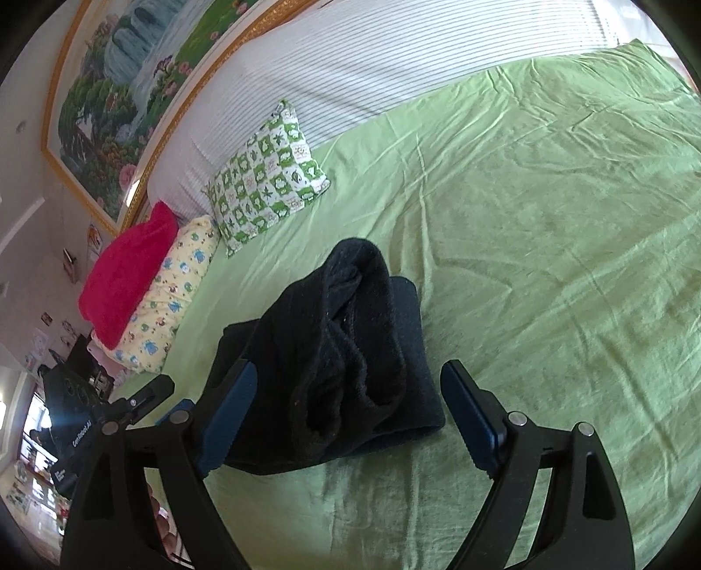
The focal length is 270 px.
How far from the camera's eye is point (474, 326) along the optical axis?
162 millimetres

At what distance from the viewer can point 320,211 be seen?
1.563 feet

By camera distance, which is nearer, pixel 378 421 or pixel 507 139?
pixel 378 421

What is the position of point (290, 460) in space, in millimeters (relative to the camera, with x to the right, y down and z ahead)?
(-36, 108, 142)

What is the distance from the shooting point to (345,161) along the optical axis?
0.49m

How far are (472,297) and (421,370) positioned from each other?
0.230ft

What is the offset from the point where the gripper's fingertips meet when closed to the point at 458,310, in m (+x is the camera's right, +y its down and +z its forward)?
(0.078, -0.021, 0.051)

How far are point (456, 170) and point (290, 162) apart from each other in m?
0.34

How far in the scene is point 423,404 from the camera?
5.16 inches

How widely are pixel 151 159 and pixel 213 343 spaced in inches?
35.96

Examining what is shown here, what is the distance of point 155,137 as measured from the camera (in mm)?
720

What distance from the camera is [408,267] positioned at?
0.26 metres

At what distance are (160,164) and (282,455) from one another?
2.903 feet

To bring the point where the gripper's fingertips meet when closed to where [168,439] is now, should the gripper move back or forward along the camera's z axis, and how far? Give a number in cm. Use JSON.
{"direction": "back", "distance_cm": 7.2}

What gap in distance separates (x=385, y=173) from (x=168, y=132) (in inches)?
34.17

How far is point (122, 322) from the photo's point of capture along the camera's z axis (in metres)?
0.51

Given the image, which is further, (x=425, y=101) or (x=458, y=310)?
(x=425, y=101)

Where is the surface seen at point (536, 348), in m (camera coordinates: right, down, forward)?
(0.105, 0.033, 0.121)

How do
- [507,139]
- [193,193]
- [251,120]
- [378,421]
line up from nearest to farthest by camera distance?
[378,421] → [507,139] → [251,120] → [193,193]

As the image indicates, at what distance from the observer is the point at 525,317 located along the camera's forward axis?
138 mm

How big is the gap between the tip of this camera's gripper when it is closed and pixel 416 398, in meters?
0.04

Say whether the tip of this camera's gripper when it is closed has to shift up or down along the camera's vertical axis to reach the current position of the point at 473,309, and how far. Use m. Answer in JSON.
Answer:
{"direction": "up", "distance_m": 0.022}

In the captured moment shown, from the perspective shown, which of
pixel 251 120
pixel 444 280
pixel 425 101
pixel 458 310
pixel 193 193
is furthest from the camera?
pixel 193 193

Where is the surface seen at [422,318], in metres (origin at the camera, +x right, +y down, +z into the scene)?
(0.057, 0.023, 0.201)

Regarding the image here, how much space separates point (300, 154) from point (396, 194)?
0.812ft

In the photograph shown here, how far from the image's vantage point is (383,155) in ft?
1.44

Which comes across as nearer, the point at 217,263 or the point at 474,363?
the point at 474,363
